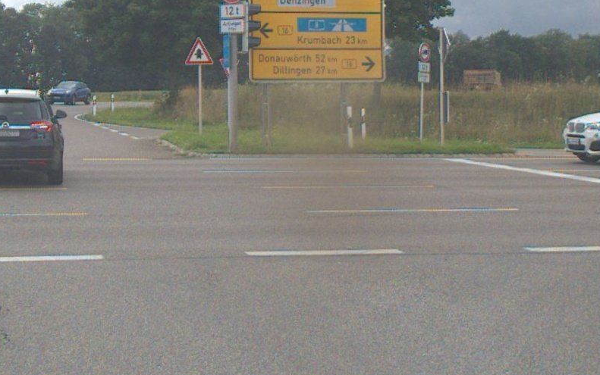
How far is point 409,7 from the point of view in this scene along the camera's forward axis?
4656 centimetres

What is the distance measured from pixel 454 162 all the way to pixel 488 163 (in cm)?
67

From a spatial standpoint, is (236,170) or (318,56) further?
(318,56)

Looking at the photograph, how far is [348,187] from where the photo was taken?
19.4m

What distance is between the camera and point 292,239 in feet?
42.9

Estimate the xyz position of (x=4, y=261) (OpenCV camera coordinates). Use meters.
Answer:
(-2.71, 0.65, 11.11)

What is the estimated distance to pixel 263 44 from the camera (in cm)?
2961

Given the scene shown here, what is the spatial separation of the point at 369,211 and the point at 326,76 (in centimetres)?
1449

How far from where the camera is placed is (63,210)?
15.3m

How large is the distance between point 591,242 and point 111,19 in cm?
4754

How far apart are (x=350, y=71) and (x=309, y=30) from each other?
1412mm

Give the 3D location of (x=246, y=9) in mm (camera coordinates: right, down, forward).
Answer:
(-1250, -3965, 28416)

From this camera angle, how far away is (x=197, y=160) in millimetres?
24984

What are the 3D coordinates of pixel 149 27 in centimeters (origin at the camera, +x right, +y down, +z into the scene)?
(-712, -722, 5762)

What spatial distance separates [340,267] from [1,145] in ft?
27.7

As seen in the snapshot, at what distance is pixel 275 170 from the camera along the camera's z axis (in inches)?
885

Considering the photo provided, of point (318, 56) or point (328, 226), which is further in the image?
point (318, 56)

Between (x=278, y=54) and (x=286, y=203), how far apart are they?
13455 millimetres

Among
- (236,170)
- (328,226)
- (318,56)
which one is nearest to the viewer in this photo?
(328,226)

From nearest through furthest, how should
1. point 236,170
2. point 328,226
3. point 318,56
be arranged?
point 328,226 < point 236,170 < point 318,56

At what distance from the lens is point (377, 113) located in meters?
47.1

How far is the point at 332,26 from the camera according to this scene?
30.1m
